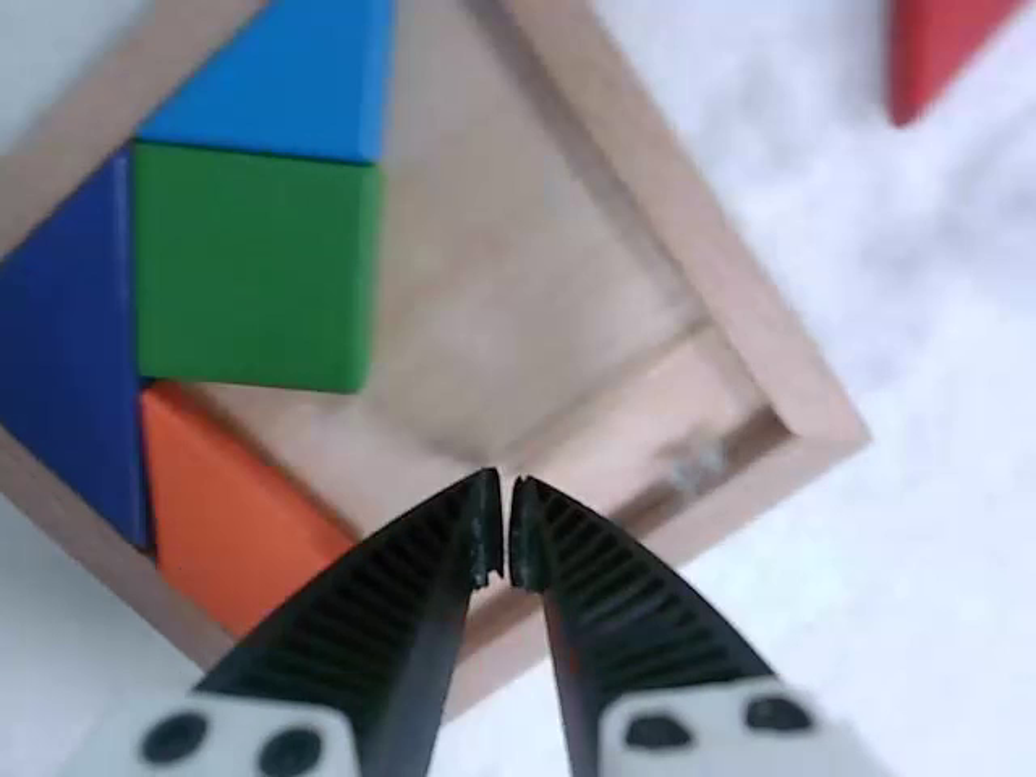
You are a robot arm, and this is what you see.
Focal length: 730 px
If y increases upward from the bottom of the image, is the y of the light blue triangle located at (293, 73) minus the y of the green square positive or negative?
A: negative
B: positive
B: positive

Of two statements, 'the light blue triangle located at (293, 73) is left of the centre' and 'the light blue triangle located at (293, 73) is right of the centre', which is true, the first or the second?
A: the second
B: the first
B: the first

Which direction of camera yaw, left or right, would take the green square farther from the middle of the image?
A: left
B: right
B: right

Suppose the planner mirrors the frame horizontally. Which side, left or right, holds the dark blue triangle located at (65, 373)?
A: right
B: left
A: right

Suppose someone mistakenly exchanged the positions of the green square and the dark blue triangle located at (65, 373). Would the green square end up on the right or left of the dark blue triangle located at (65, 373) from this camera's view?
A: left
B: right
A: left

